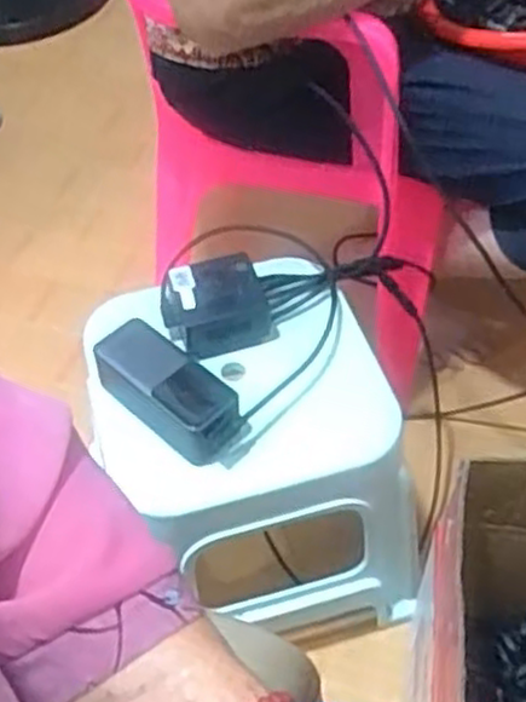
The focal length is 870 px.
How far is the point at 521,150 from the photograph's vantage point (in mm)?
773

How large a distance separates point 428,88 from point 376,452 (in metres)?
0.329

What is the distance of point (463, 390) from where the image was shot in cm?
107.1

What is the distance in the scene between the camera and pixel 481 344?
1167mm

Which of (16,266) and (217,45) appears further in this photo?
(16,266)

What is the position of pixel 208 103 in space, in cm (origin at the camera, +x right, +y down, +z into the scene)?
(-5.5, -25.1, 86.8)

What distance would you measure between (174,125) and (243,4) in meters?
0.276

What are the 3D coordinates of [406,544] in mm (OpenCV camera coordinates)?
(136, 183, 845)

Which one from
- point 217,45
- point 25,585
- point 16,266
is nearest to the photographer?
point 25,585

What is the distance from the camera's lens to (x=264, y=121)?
85.0cm

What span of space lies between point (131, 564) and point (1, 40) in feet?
5.496

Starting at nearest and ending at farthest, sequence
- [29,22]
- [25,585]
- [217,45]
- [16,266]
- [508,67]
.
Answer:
[25,585], [217,45], [508,67], [16,266], [29,22]

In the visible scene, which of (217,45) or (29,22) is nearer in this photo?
(217,45)

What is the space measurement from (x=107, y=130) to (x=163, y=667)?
1617 millimetres

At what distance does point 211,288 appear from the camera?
2.566ft

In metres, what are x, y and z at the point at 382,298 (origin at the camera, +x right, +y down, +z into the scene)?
(0.145, -0.064, 1.061)

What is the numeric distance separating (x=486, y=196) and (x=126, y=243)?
688 mm

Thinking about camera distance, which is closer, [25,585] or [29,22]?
[25,585]

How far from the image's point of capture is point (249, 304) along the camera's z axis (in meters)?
0.771

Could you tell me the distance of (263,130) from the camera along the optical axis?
860mm

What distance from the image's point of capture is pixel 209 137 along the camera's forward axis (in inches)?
35.55

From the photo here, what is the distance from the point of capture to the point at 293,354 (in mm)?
809

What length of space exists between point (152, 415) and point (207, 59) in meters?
0.348
